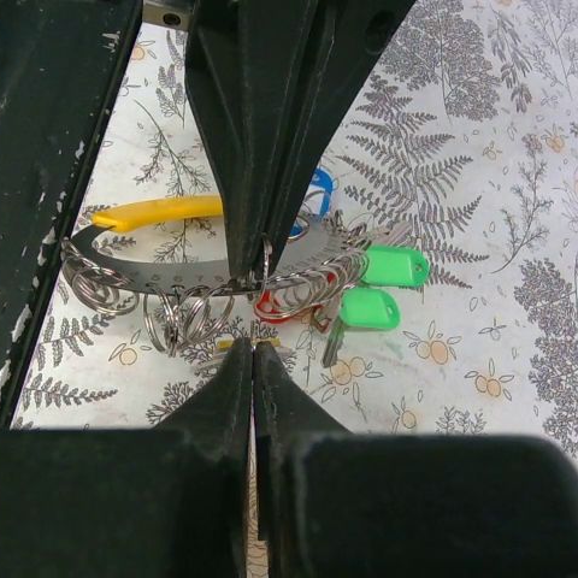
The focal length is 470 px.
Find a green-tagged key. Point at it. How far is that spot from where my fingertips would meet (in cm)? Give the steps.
Where the fingertips would meet: pixel (253, 353), depth ≈ 14.9 cm
Green-tagged key: pixel (394, 265), depth ≈ 25.3 cm
Forward = object depth - fingertip depth = 25.3 - 14.9 = 10.4 cm
Right of the fingertips ≈ 7.5 cm
Down from the fingertips ≈ -3.4 cm
Straight-line distance = sqrt(forward^2 + right^2 + down^2) = sqrt(10.4^2 + 7.5^2 + (-3.4)^2) = 13.3 cm
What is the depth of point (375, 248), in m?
0.26
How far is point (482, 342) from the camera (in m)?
0.26
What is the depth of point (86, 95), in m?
0.24
